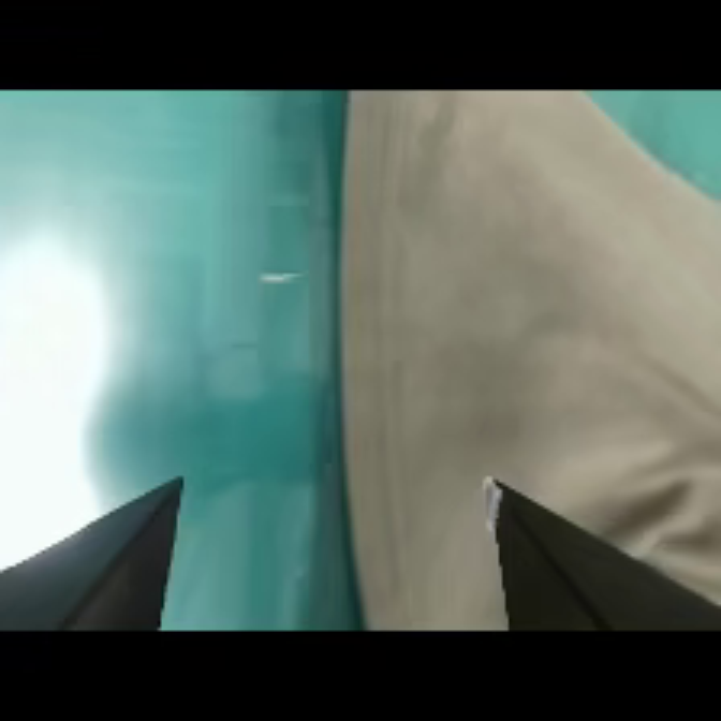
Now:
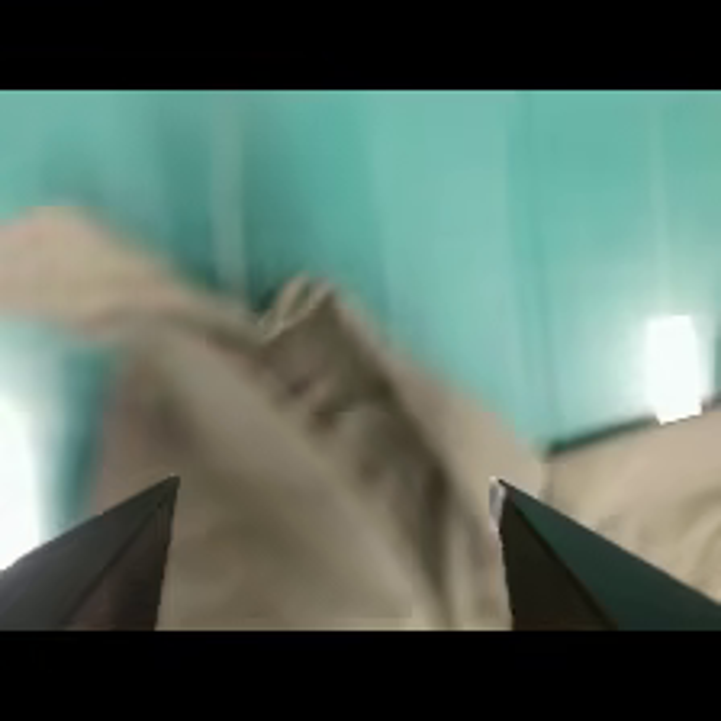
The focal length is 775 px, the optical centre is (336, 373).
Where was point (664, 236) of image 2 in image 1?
out of view
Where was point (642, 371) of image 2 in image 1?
out of view
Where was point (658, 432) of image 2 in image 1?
out of view
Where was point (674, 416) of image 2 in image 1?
out of view
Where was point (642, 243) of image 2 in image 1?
out of view
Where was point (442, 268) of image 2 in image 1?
out of view
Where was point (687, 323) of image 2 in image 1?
out of view
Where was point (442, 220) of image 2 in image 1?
out of view
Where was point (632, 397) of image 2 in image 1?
out of view
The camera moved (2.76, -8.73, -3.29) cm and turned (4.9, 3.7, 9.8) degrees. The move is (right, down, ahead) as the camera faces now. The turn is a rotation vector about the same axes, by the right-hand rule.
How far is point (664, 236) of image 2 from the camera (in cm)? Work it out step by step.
Match in image 1: out of view, so can't triangulate
Depth by eye ≈ 34.8 cm
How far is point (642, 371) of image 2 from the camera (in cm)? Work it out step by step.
Match in image 1: out of view, so can't triangulate
Depth by eye ≈ 34.4 cm
